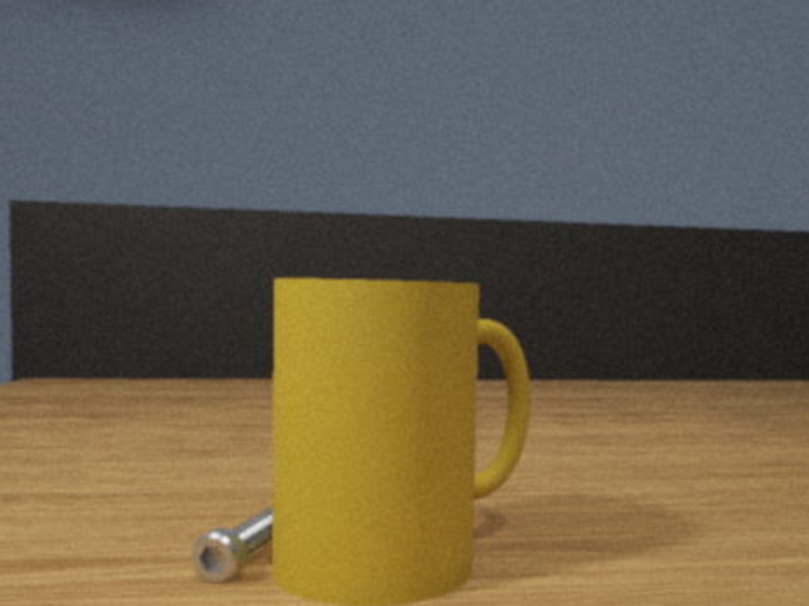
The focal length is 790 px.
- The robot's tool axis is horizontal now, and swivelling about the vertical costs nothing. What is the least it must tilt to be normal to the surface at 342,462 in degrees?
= 0
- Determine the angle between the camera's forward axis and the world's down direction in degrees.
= 89
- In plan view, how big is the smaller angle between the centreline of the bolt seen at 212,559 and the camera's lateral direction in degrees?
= 74
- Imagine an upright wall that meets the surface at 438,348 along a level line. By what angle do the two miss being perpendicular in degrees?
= 90
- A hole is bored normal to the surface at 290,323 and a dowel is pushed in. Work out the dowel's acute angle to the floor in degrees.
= 0
